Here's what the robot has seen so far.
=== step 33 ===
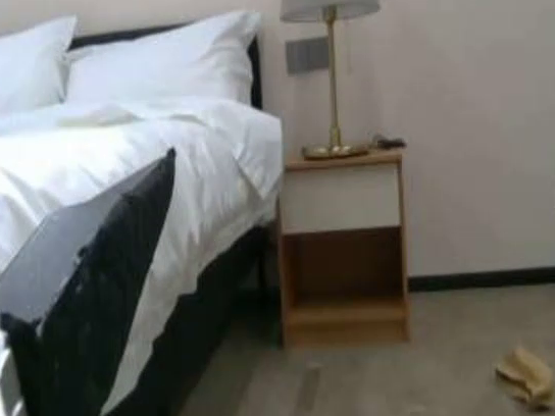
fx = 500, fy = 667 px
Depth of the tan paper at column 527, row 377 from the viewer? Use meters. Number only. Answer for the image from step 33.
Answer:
1.14
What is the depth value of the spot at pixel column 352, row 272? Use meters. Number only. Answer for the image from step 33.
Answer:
1.71
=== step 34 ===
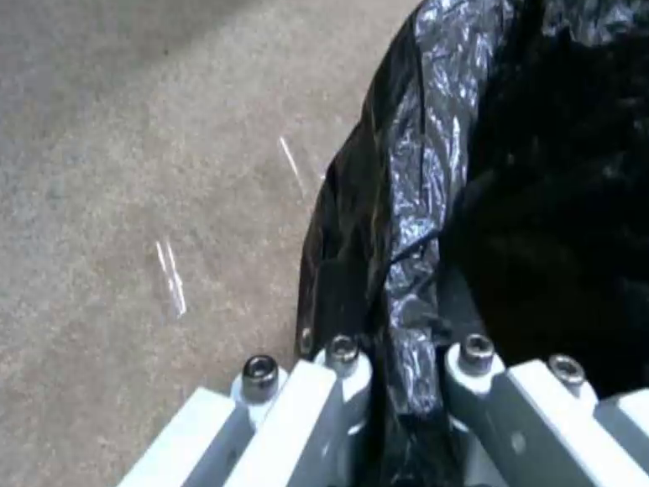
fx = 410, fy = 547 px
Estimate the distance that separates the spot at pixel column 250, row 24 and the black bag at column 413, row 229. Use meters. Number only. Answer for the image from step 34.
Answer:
0.40
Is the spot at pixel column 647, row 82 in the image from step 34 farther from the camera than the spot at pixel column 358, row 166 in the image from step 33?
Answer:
no
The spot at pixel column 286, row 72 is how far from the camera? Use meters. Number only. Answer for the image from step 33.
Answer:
1.90
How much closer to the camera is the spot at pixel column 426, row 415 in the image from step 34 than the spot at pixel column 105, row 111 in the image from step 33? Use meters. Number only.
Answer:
1.18
